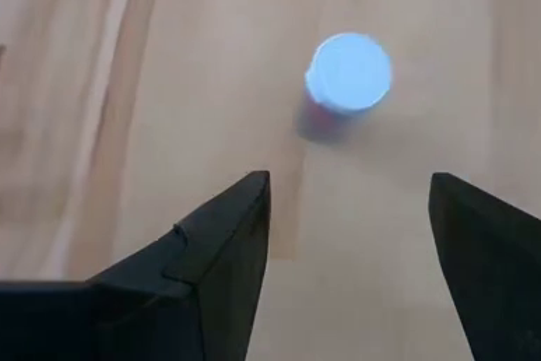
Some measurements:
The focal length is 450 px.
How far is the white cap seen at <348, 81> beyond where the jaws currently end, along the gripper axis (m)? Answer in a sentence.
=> The white cap seen at <348, 81> lies ahead of the gripper tips, along the gripper axis, by 0.043 meters.
